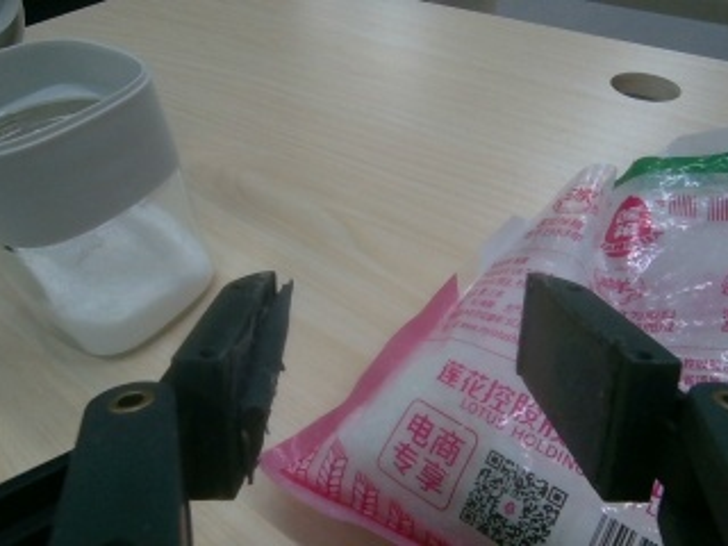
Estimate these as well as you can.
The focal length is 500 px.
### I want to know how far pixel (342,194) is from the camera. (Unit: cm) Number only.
29.4

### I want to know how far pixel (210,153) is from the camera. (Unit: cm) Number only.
32.9

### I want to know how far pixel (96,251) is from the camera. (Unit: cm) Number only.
18.1

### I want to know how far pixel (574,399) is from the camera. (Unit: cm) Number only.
8.2

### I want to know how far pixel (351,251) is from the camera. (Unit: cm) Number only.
25.9

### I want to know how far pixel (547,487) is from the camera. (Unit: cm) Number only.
12.6

